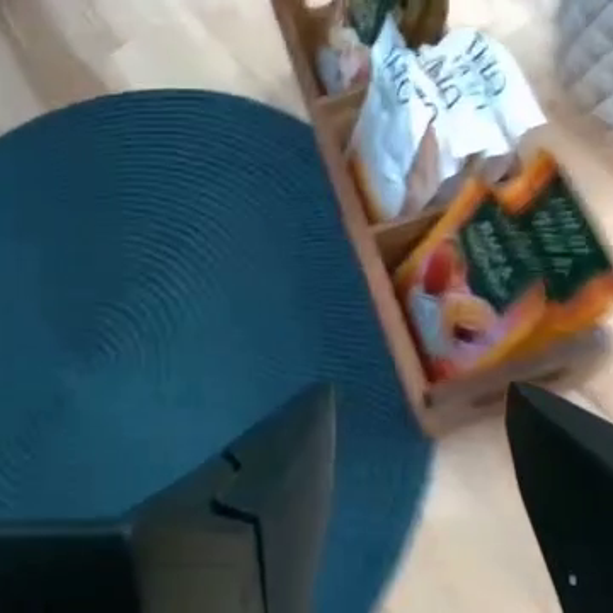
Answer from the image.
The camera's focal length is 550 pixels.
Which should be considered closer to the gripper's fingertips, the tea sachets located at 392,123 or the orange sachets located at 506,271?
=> The orange sachets.
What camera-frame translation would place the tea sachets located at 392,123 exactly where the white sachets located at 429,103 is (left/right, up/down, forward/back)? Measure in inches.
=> 0.6 in to the right, 0.3 in up, 0.1 in back.
